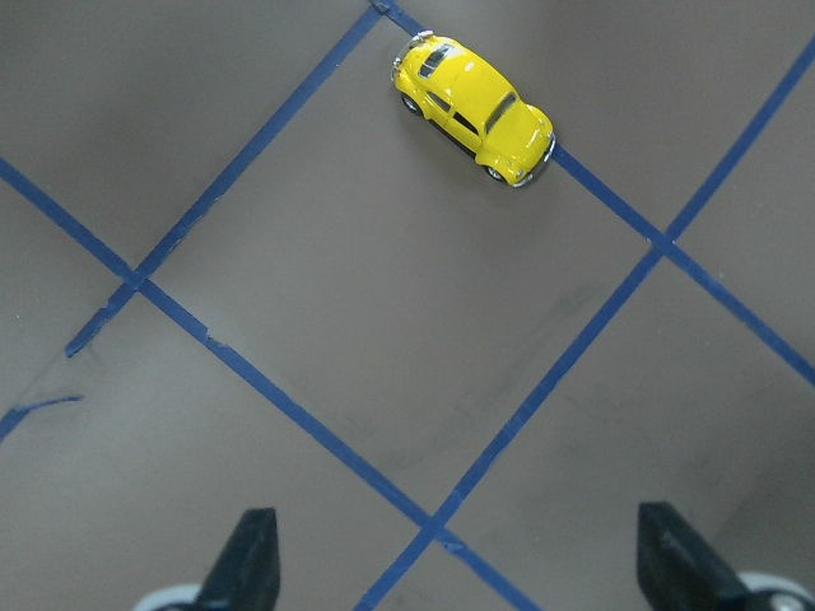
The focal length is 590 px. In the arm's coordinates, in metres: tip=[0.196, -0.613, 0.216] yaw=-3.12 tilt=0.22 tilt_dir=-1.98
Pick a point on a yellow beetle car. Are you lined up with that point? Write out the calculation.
Yellow beetle car: at (448, 85)
Spot straight below the gripper: (399, 426)
Error right in the picture ≈ 0.030 m
Error up in the picture ≈ 0.203 m
Picture right, in the arm's axes = (cos(yaw), sin(yaw)) = (cos(-3.12), sin(-3.12)) = (-1.000, -0.022)
Picture up, in the arm's axes = (-sin(yaw), cos(yaw)) = (0.022, -1.000)
Move = error right * picture right + error up * picture up = 0.030 * (-1.000, -0.022) + 0.203 * (0.022, -1.000) = (-0.026, -0.204) m
Target = tip + move = (0.196, -0.613) + (-0.026, -0.204) = (0.170, -0.817) m
Length of the move = sqrt((-0.026)^2 + (-0.204)^2) = 0.206 m
Lined up (within 0.02 m)? 0.206 >= 0.02, so no
